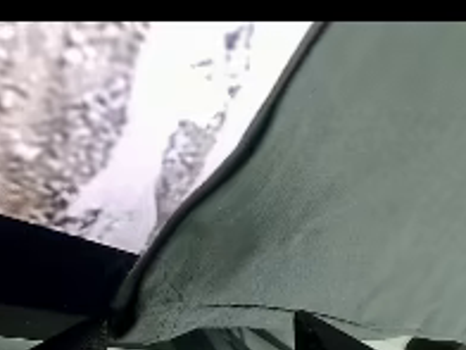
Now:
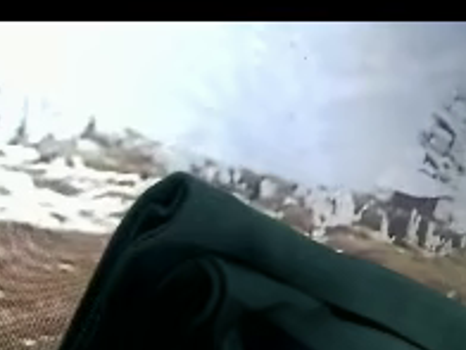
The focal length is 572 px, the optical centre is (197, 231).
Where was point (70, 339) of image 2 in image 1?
on the gripper
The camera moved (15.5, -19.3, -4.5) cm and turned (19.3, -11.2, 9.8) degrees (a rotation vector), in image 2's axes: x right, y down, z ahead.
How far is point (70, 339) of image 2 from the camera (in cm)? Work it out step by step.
In image 1: it moves with the camera, so can't triangulate
Estimated depth ~ 14.3 cm
